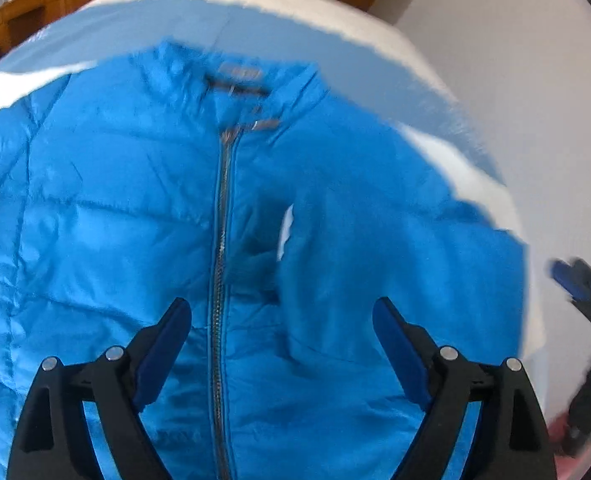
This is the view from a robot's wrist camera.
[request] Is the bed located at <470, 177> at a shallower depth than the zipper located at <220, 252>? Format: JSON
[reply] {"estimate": false}
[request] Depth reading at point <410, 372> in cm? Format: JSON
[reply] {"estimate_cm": 7.2}
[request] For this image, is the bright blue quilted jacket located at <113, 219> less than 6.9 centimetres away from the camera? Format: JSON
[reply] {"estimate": false}
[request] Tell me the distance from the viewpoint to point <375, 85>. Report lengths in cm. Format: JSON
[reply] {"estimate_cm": 32.1}
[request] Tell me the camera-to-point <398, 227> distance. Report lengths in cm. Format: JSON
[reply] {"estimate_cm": 19.1}
